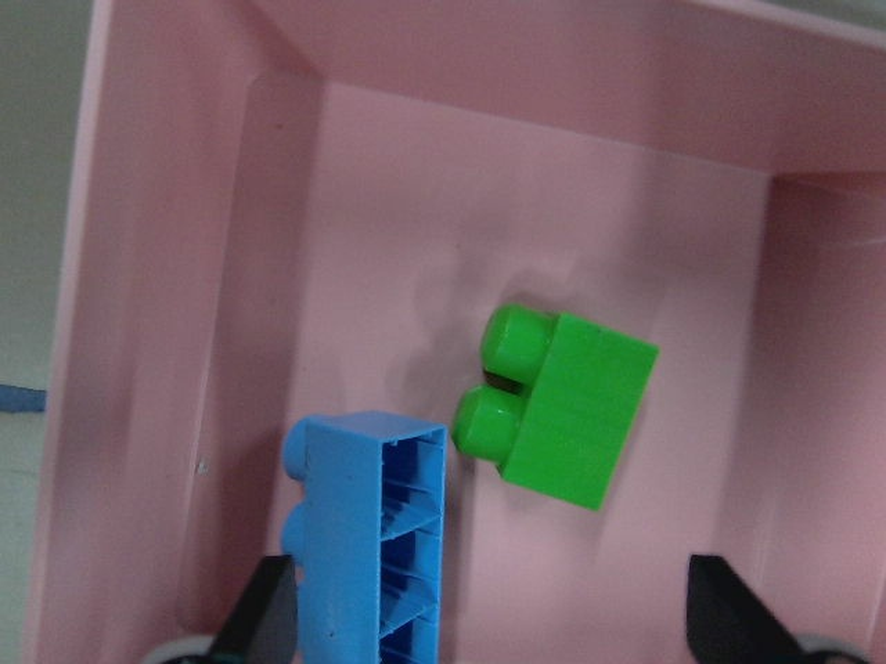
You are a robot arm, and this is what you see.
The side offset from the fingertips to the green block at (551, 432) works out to 0.025 meters to the right.
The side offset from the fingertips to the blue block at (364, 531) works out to 0.038 meters to the left.
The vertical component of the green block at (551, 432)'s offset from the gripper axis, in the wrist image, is 0.014 meters up.
